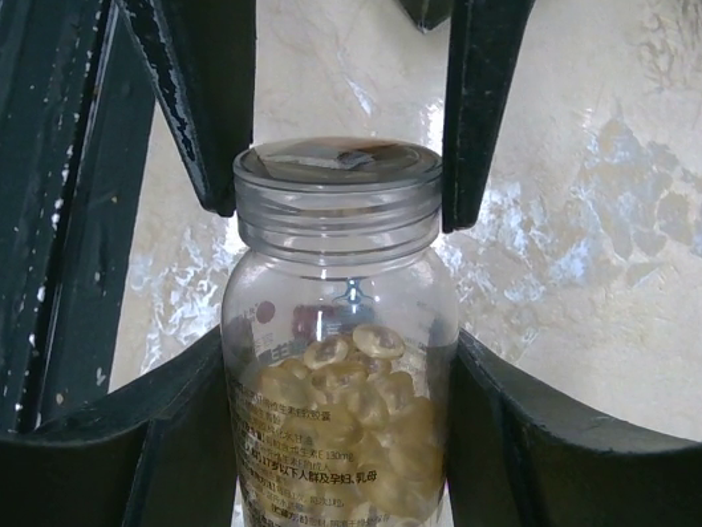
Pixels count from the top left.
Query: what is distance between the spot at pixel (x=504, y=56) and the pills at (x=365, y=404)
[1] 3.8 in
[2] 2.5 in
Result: [2] 2.5 in
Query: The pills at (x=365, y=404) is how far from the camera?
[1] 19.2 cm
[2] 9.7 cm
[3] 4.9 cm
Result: [2] 9.7 cm
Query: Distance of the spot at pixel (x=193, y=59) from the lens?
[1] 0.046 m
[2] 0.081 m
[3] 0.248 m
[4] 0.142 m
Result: [2] 0.081 m
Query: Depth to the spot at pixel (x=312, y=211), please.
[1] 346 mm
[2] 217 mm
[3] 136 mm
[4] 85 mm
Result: [4] 85 mm
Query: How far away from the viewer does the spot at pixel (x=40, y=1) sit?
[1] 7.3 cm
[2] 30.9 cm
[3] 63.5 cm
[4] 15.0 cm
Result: [2] 30.9 cm
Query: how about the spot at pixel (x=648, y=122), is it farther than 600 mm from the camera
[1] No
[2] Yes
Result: [1] No
